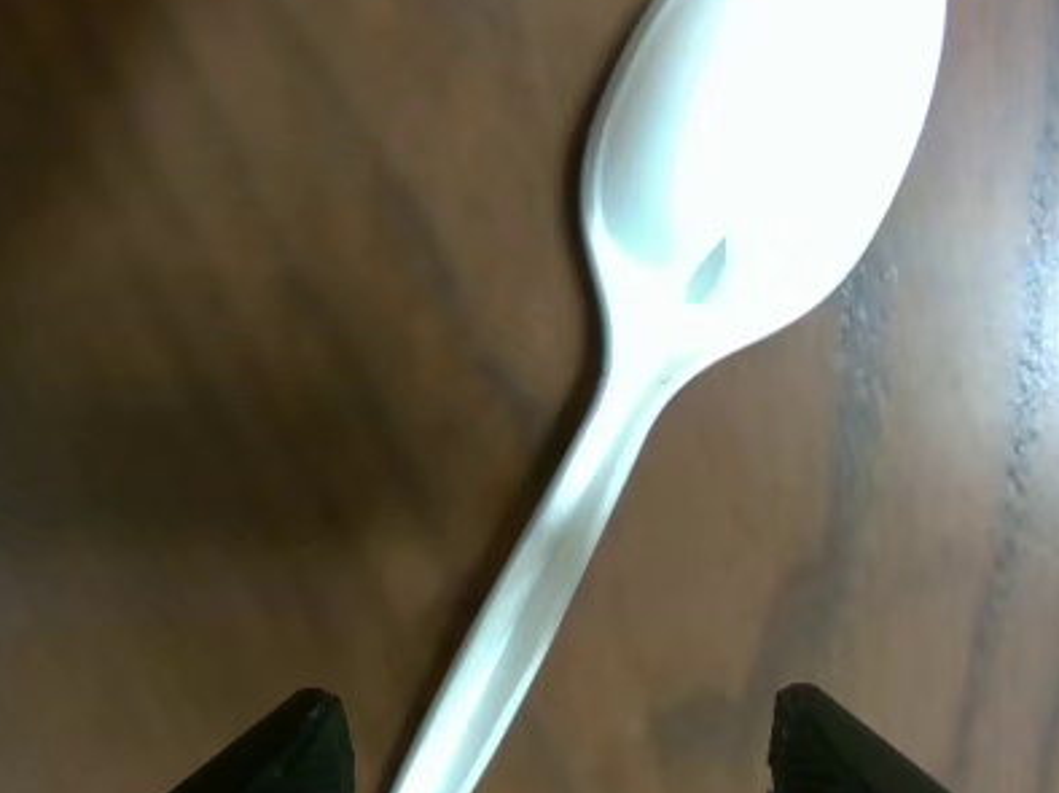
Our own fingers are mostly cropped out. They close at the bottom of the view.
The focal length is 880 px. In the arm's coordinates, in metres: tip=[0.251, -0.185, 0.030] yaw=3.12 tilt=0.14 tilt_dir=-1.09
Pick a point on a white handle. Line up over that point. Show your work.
White handle: pixel (490, 676)
Going straight down, the gripper lands at: (564, 584)
Offset right in the picture ≈ -0.012 m
Offset up in the picture ≈ -0.016 m
Picture right, in the arm's axes = (cos(yaw), sin(yaw)) = (cos(3.12), sin(3.12)) = (-1.000, 0.022)
Picture up, in the arm's axes = (-sin(yaw), cos(yaw)) = (-0.022, -1.000)
Move = offset right × picture right + offset up × picture up = -0.012 × (-1.000, 0.022) + (-0.016) × (-0.022, -1.000) = (0.012, 0.016) m
Goal = tip + move = (0.251, -0.185) + (0.012, 0.016) = (0.263, -0.169) m
Length of the move = √(0.012² + 0.016²) = 0.02000 m
Lined up before the move (within 0.02 m)? 0.02000 ≥ 0.02, so no
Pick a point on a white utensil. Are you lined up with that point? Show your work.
White utensil: pixel (759, 119)
Going straight down, the gripper lands at: (564, 584)
Offset right in the picture ≈ 0.024 m
Offset up in the picture ≈ 0.068 m
Picture right, in the arm's axes = (cos(yaw), sin(yaw)) = (cos(3.12), sin(3.12)) = (-1.000, 0.022)
Picture up, in the arm's axes = (-sin(yaw), cos(yaw)) = (-0.022, -1.000)
Move = offset right × picture right + offset up × picture up = 0.024 × (-1.000, 0.022) + 0.068 × (-0.022, -1.000) = (-0.025, -0.067) m
Goal = tip + move = (0.251, -0.185) + (-0.025, -0.067) = (0.226, -0.252) m
Length of the move = √((-0.025)² + (-0.067)²) = 0.072 m
Lined up (within 0.02 m)? 0.072 ≥ 0.02, so no
